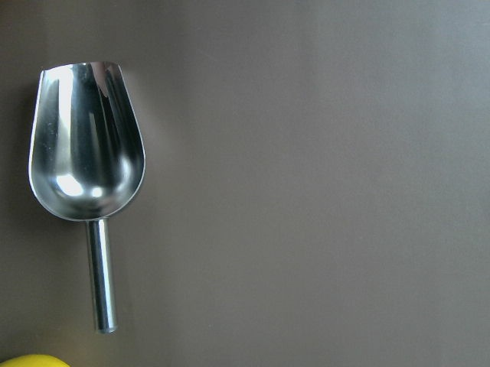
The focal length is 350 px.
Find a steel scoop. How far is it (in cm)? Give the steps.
Pixel: (87, 153)
Opposite edges: (33, 191), (130, 200)
Span in the image = √((130 - 33)² + (200 - 191)²) = 97 px
Actual span ≈ 8.1 cm
Depth = focal length · actual span / span in the image = 350 · 8.1 / 97 = 29.2 cm
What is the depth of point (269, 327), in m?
0.361
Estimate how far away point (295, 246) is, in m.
0.357
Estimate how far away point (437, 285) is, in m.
0.370
